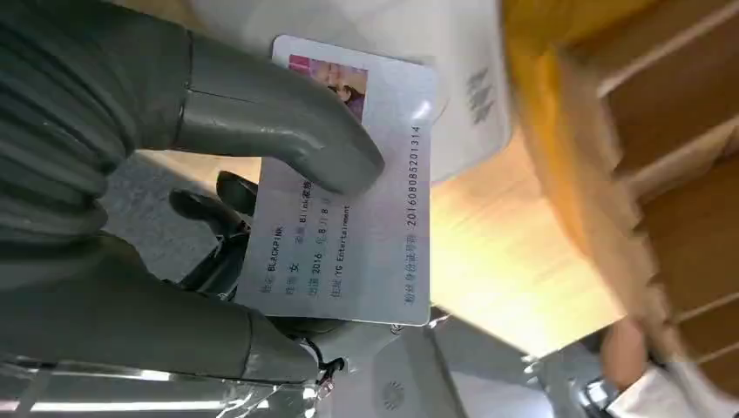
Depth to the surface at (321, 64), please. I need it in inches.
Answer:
~5.4 inches
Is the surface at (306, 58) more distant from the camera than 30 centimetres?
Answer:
no
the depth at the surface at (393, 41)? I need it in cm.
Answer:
~14.2 centimetres
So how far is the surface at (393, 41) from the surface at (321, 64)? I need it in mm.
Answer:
~29 millimetres
